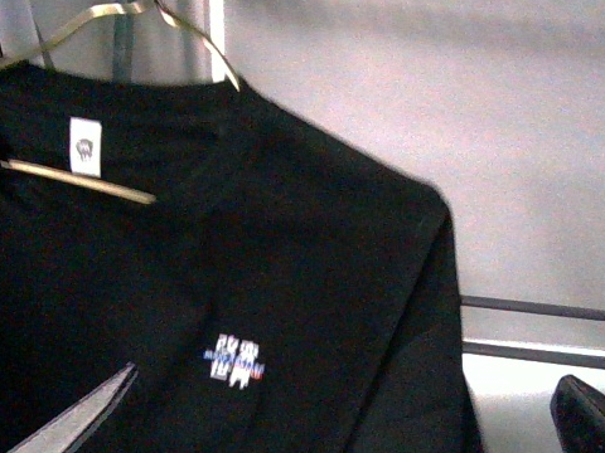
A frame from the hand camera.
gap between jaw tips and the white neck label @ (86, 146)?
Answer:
25.4 centimeters
